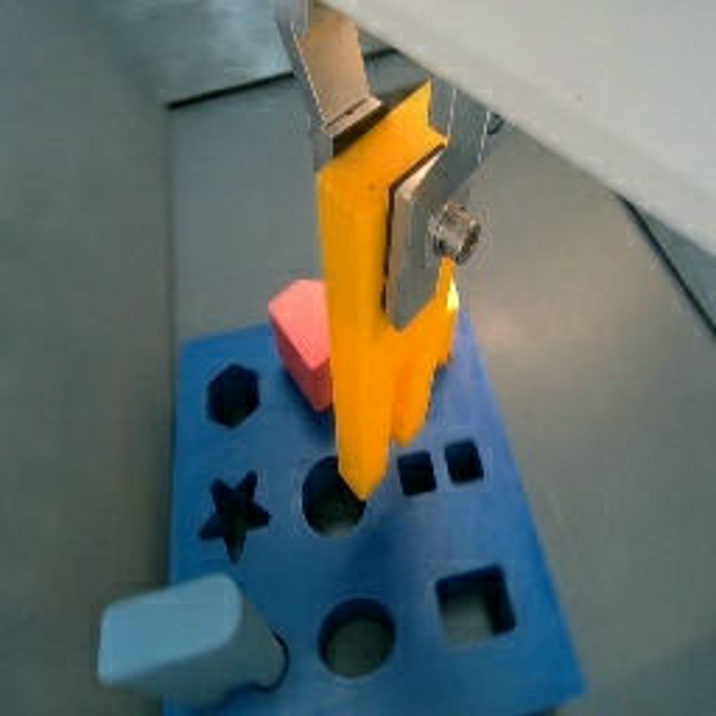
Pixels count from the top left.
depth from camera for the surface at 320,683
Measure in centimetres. Looks like 24.0 centimetres.
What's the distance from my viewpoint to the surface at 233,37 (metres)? The camera is 0.575 metres from the surface at 233,37.
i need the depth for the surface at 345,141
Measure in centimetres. 12.4 centimetres, roughly.
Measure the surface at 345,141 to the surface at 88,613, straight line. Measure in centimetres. 26.3 centimetres or so.
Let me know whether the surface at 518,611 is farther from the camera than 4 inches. Yes.
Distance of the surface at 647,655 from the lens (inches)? That's 11.1 inches.
